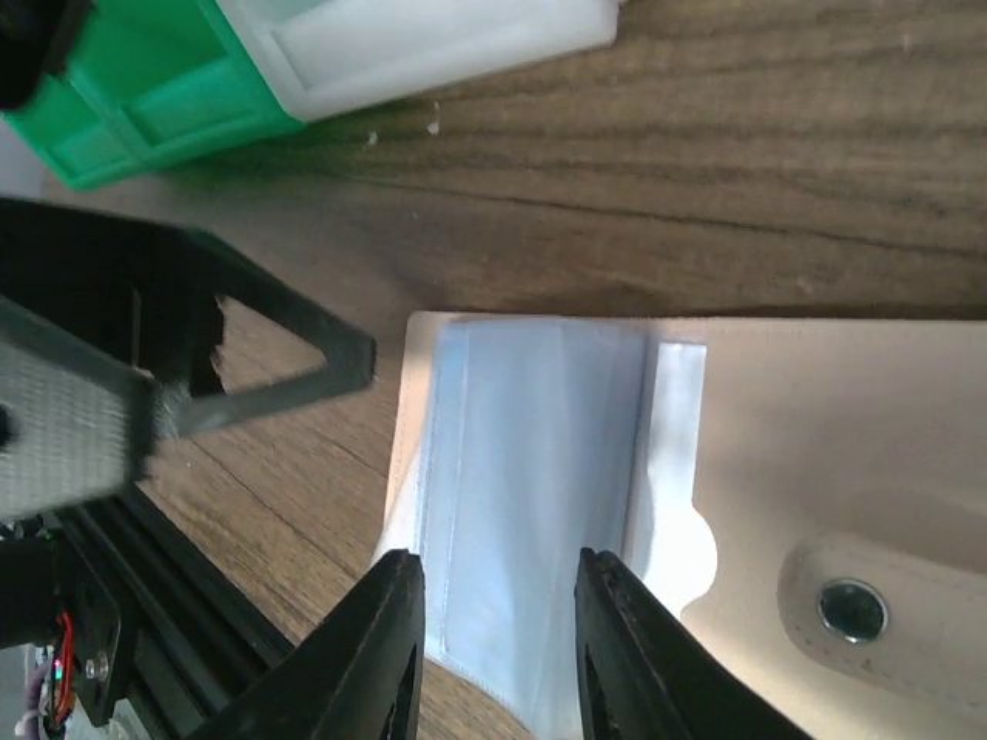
The hand-frame displacement from the fingertips to the green tray at (139,93) is 16.1 centimetres left, 7.1 centimetres up and 21.9 centimetres forward.
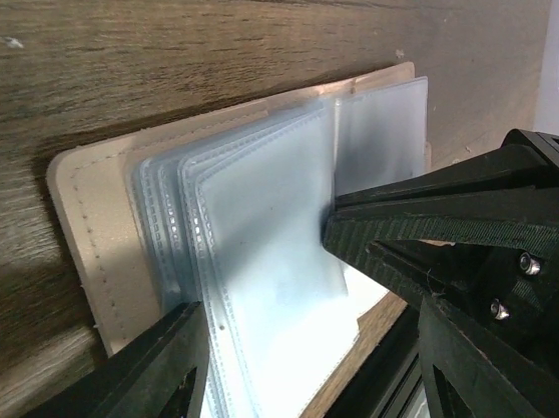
The hand-frame displacement from the fingertips to the card holder at (87,228) is 4.5 centimetres left, 3.0 centimetres up and 0.5 centimetres back.
